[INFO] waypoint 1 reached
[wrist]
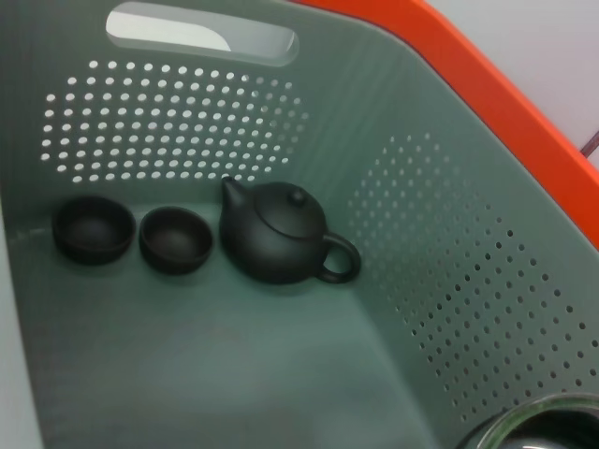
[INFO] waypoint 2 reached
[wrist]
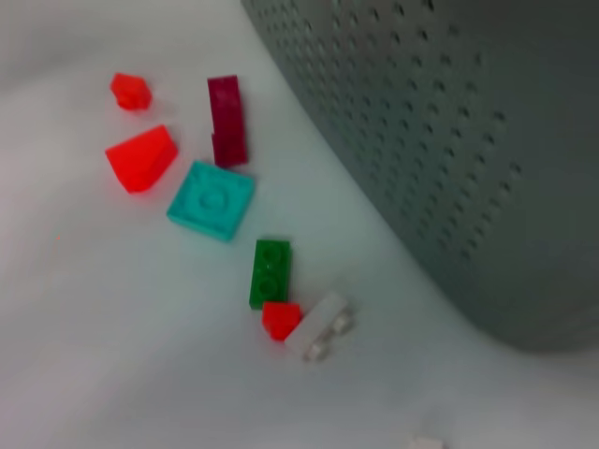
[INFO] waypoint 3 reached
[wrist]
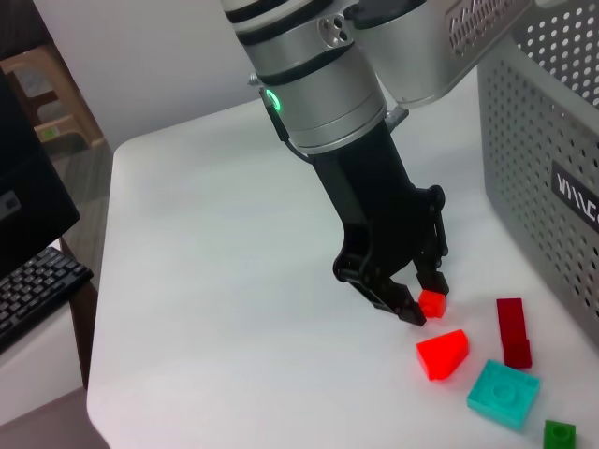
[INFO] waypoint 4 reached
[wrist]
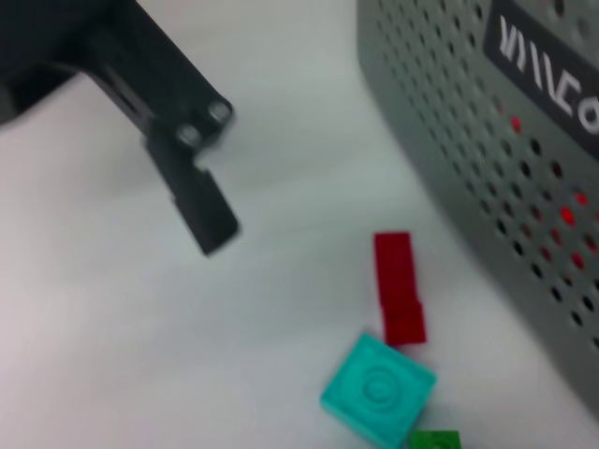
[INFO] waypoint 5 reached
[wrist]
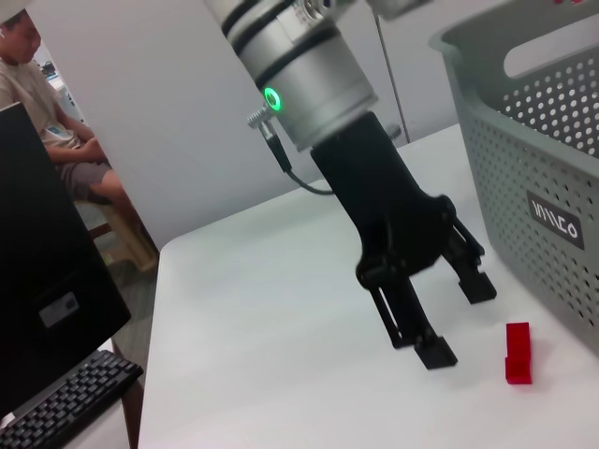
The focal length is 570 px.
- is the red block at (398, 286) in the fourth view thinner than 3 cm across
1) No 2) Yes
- 2
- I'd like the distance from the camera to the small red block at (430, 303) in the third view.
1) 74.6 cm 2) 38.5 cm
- 2
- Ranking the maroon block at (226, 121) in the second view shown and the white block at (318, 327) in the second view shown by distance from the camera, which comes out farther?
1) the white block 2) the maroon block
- 2
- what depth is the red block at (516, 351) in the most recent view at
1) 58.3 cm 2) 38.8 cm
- 2
